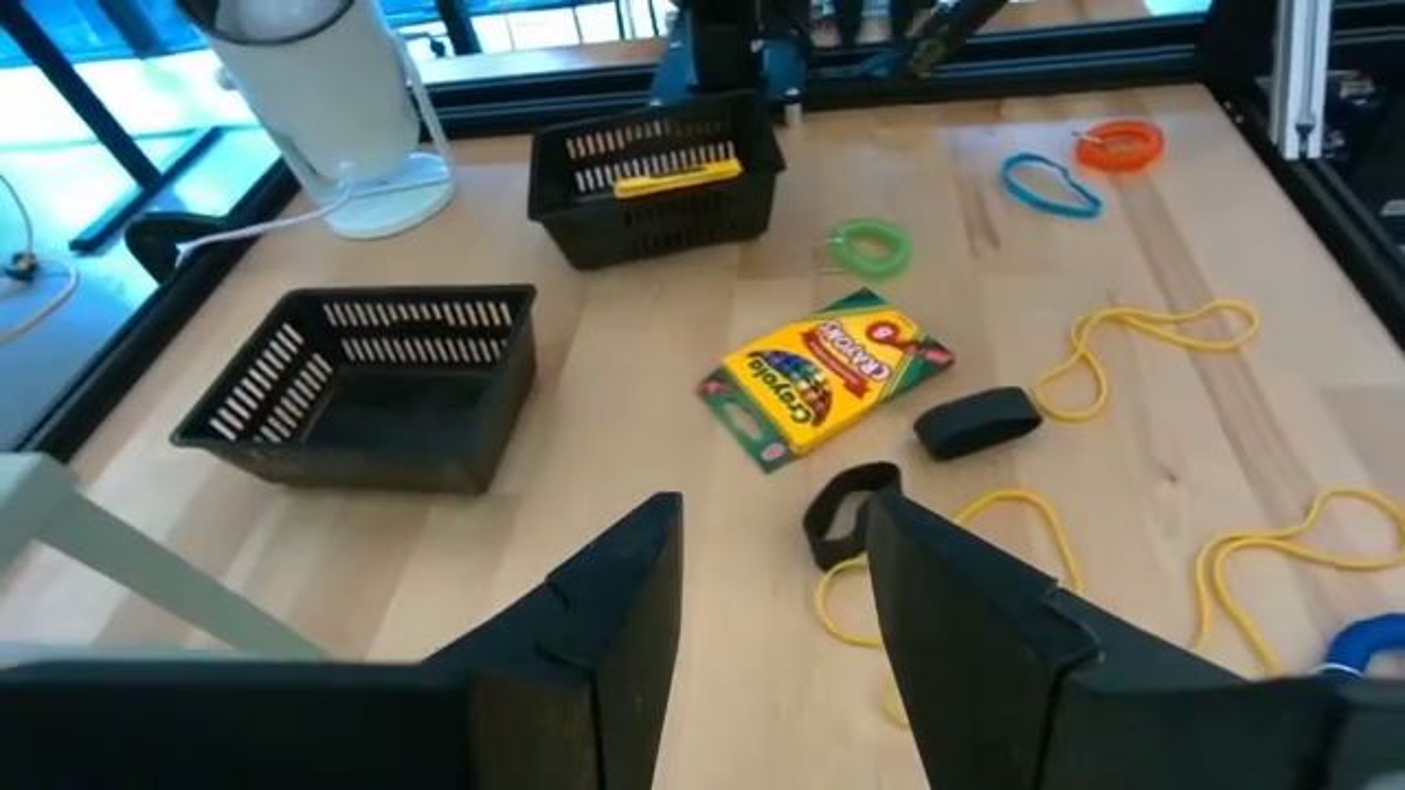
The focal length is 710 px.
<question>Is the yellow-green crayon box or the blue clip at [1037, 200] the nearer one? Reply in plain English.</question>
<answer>Looks like the yellow-green crayon box.</answer>
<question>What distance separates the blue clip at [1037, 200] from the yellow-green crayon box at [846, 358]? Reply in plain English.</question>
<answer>Roughly 0.191 m in a straight line.</answer>
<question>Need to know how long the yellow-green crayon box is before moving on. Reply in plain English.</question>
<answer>It's about 0.114 m long.</answer>
